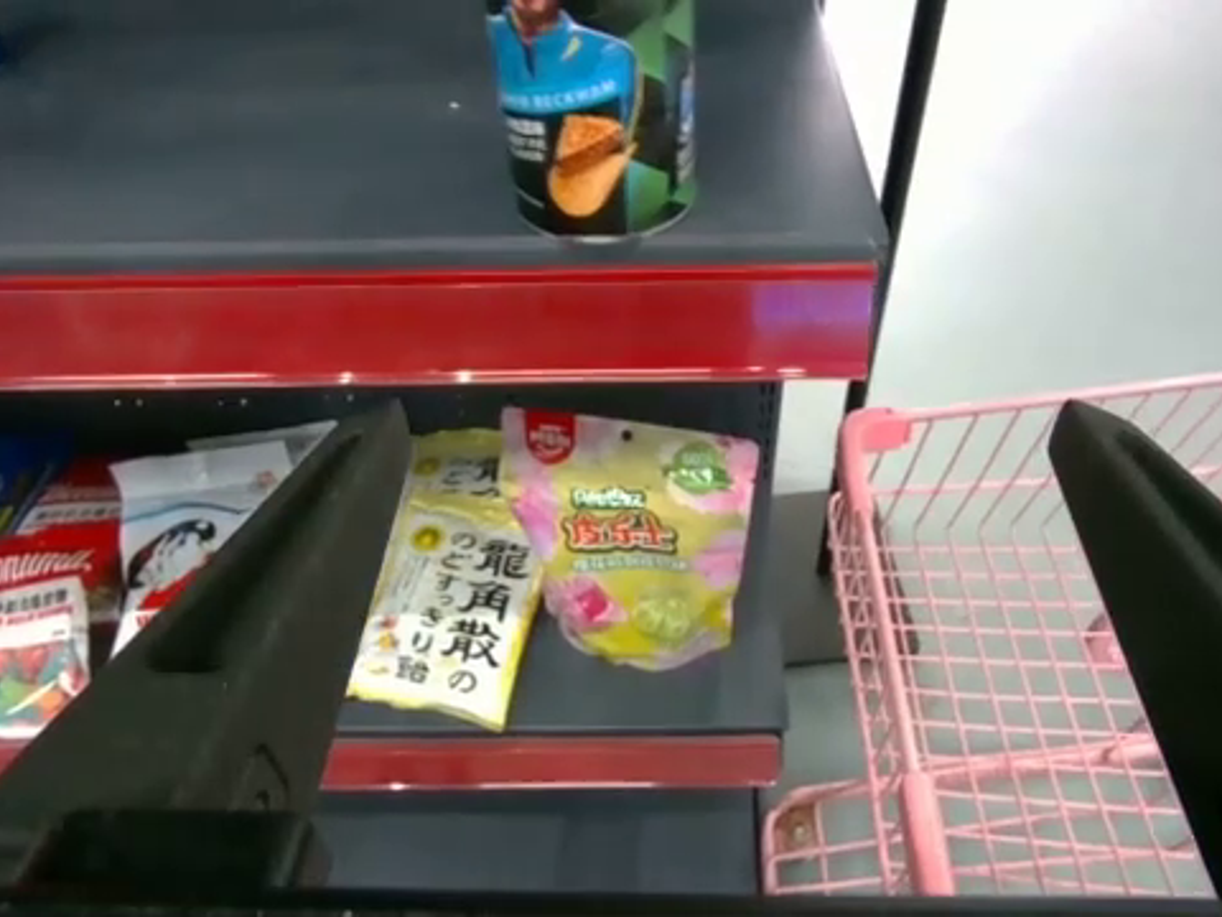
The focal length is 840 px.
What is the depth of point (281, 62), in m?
0.399
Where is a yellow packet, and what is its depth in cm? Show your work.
Pixel: (627, 492)
Edges: (525, 529), (742, 560)
Apparent span = sqrt((742 - 525)**2 + (560 - 529)**2) = 219 px
True span ~ 14.8 cm
Depth = focal length * true span / apparent span = 840 * 14.8 / 219 = 56.8 cm
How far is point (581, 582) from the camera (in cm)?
58.3
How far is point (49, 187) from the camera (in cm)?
31.4
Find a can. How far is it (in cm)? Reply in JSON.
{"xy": [594, 54], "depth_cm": 22.9}
